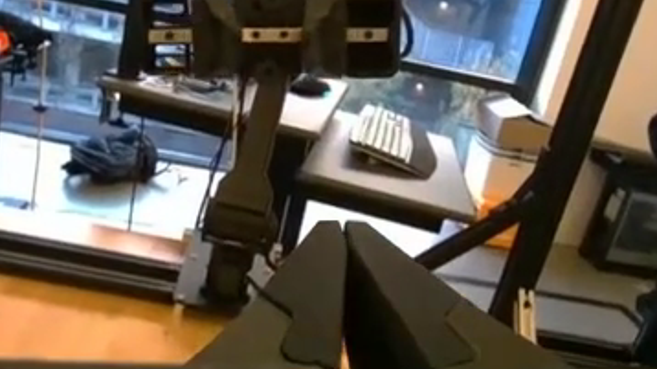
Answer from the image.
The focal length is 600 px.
Estimate the distance from the camera to the point at column 59, row 63.
a. 3.3 metres
b. 14.9 metres
c. 1.6 metres
d. 7.0 metres

a.

which is nearer, the point at column 30, row 30 or the point at column 22, row 184
a. the point at column 30, row 30
b. the point at column 22, row 184

a.

Tell me: the point at column 547, row 26 or the point at column 320, row 109, which is nearer the camera?
a. the point at column 320, row 109
b. the point at column 547, row 26

a.

camera to the point at column 375, row 197 distance pls
a. 1.2 metres
b. 0.6 metres
c. 2.4 metres

a.

